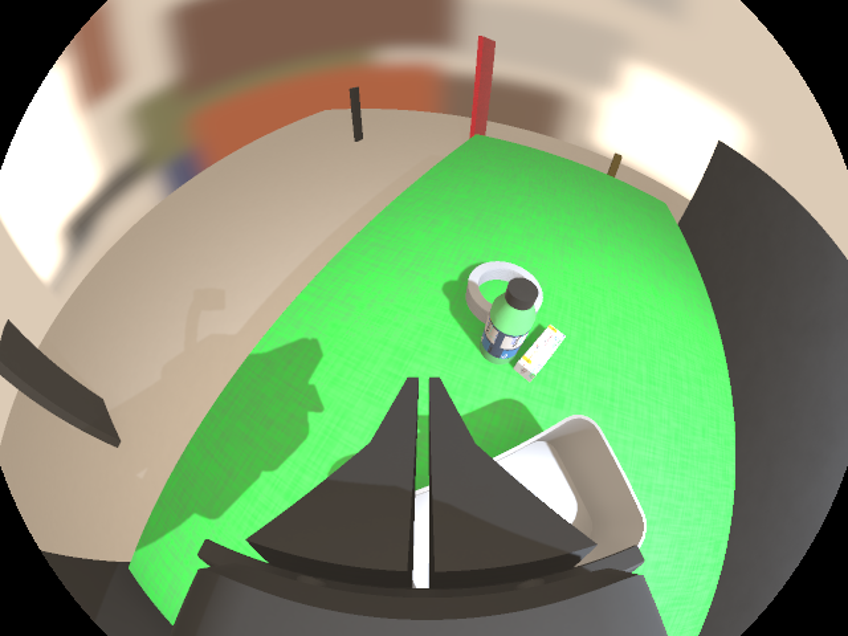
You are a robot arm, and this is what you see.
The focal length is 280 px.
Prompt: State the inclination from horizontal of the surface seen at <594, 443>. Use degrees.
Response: 90

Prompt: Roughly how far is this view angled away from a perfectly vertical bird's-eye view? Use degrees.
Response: 37

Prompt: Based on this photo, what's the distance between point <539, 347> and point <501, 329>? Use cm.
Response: 8

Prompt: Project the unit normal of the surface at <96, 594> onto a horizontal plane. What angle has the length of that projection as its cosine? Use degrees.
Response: 0

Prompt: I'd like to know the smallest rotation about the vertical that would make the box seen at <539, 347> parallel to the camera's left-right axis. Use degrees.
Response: 43

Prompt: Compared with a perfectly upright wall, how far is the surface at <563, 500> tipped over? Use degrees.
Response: 90

